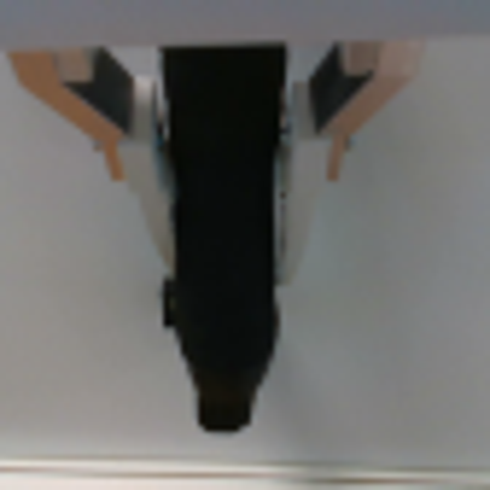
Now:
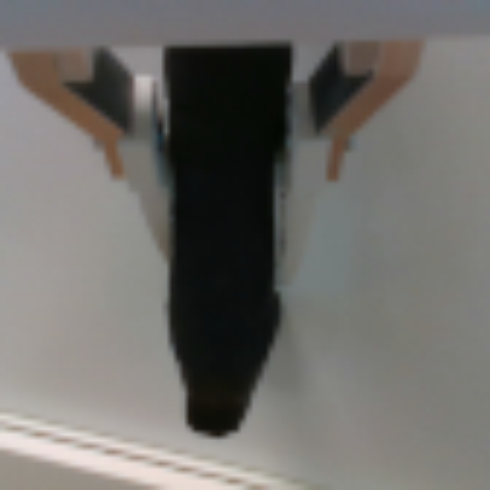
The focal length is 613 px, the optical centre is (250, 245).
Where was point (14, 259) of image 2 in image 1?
out of view
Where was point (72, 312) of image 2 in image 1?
out of view
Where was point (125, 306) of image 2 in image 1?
out of view
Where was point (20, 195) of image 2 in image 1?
out of view
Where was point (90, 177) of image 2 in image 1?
out of view
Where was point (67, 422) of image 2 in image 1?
out of view
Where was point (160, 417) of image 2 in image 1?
out of view
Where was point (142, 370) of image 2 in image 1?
out of view
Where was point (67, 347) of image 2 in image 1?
out of view
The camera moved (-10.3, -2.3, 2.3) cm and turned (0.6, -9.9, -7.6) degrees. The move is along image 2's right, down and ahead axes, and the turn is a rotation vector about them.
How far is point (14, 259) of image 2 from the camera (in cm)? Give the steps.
Same point in image 1: out of view, so can't triangulate
Depth ≈ 35.6 cm
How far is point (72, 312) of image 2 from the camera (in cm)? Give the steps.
Same point in image 1: out of view, so can't triangulate
Depth ≈ 36.6 cm
